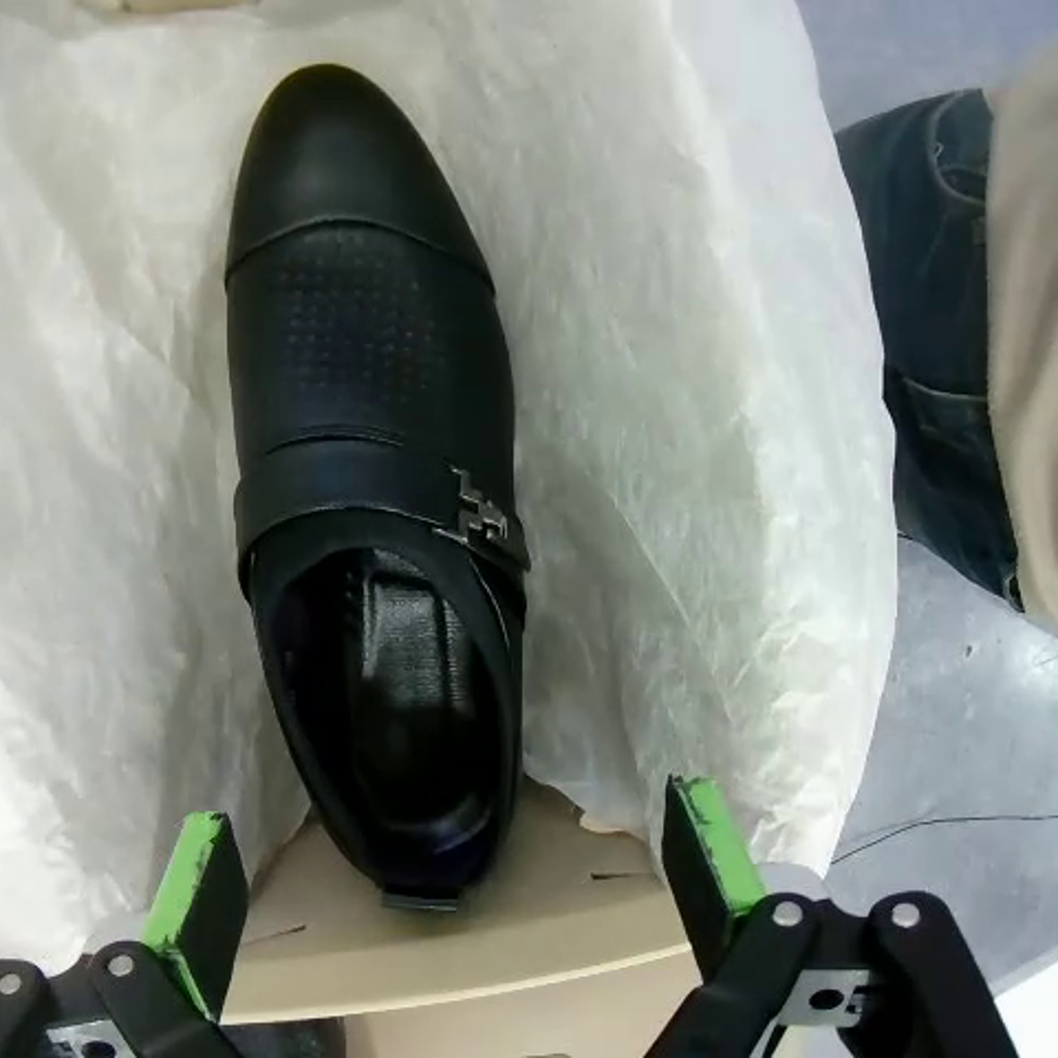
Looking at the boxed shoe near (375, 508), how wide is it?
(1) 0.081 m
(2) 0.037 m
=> (1) 0.081 m
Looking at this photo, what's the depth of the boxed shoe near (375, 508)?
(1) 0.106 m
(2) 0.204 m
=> (2) 0.204 m
